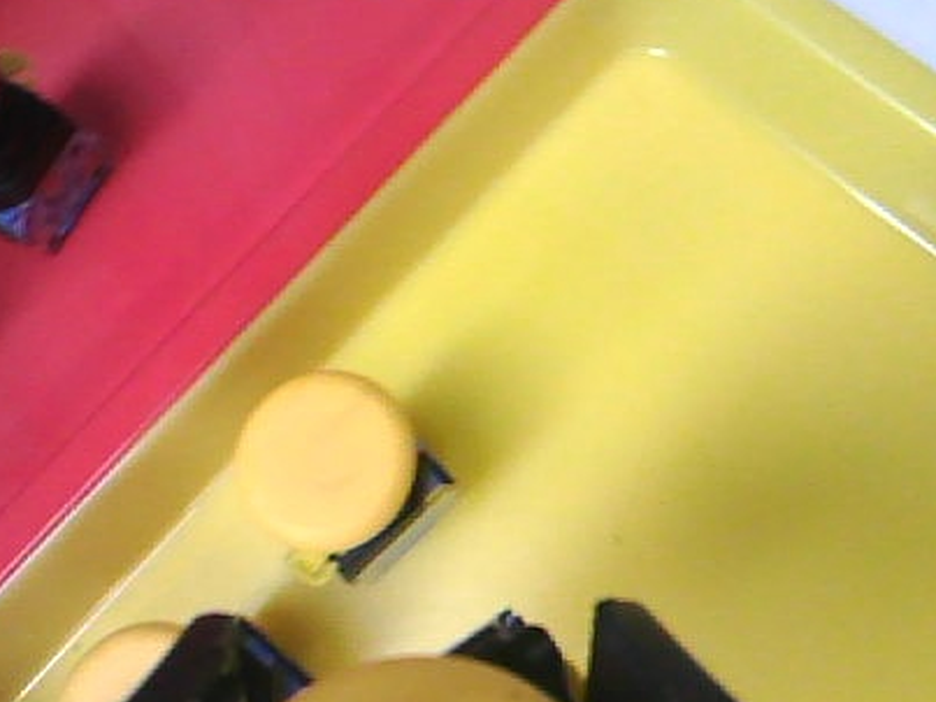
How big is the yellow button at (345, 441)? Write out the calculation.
True span ≈ 3.7 cm
Edges: (263, 524), (390, 397)
Span in pixels = sqrt((390 - 263)^2 + (524 - 397)^2) = 180 px
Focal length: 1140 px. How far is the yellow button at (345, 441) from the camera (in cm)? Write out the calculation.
Distance from the camera = focal length * true span / span in pixels = 1140 * 3.7 / 180 = 23.4 cm
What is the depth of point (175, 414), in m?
0.294
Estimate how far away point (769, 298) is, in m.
0.304
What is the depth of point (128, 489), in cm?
29.6
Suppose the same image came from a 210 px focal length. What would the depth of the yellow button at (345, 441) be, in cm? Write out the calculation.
Distance from the camera = focal length * true span / span in pixels = 210 * 3.7 / 180 = 4.3 cm
